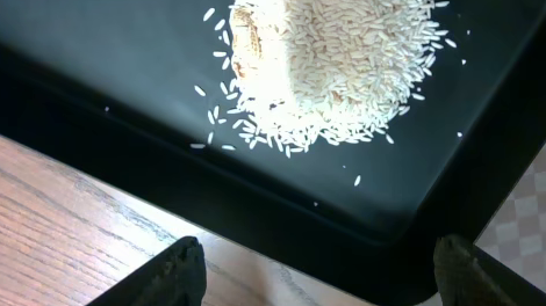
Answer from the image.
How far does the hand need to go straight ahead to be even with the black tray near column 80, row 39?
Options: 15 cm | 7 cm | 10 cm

10 cm

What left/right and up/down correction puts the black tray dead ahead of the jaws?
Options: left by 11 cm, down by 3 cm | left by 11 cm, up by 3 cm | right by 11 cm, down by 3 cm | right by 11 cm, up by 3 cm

left by 11 cm, up by 3 cm

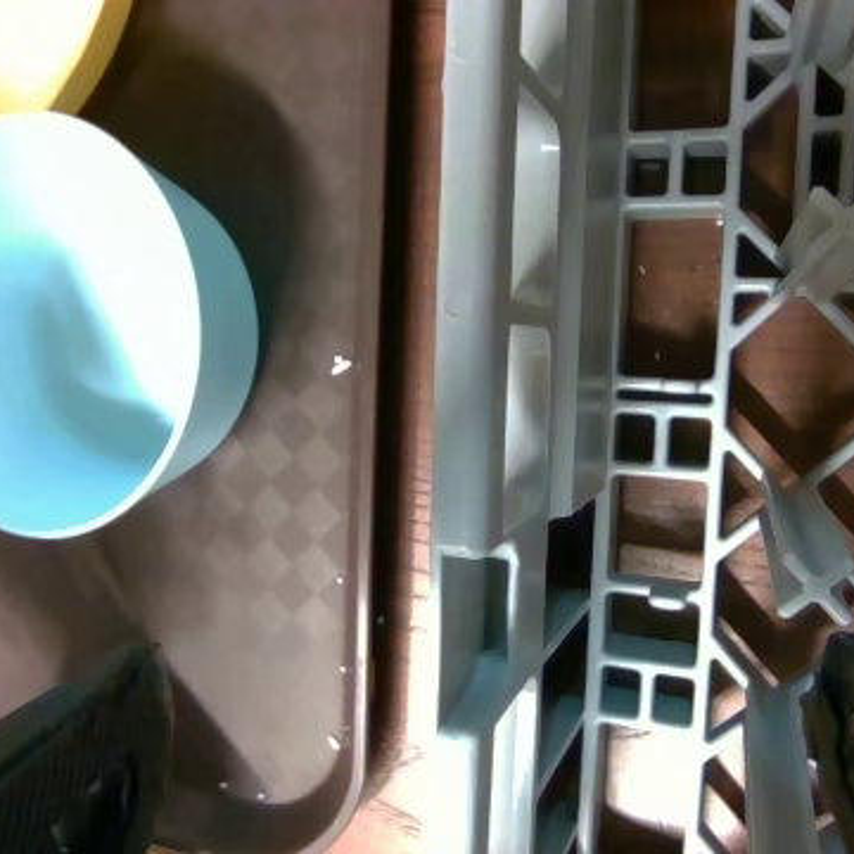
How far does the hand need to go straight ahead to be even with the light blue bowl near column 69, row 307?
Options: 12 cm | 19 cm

19 cm

